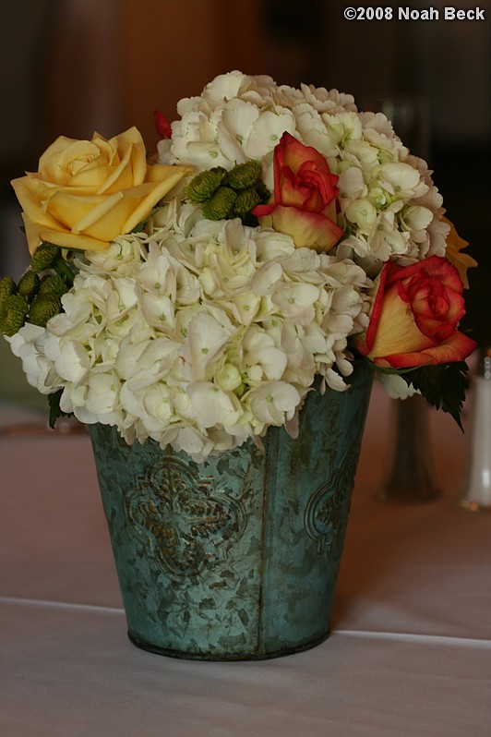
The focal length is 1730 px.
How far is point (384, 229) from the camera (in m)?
0.856
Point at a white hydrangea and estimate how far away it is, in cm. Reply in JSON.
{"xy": [197, 332], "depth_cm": 79.7}
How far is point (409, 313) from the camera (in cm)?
84.4
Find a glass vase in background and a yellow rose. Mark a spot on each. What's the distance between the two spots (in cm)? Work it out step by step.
Glass vase in background: at (408, 410), depth: about 122.1 cm
Yellow rose: at (91, 190), depth: about 84.1 cm
Difference across the image: about 22.3 cm
Depth difference = 122.1 - 84.1 = 38.0 cm
Distance = sqrt(difference across the image^2 + depth difference^2) = sqrt(22.3^2 + 38.0^2) = 44.1 cm
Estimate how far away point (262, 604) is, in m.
0.888
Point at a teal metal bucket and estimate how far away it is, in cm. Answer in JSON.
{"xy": [235, 533], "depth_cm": 87.3}
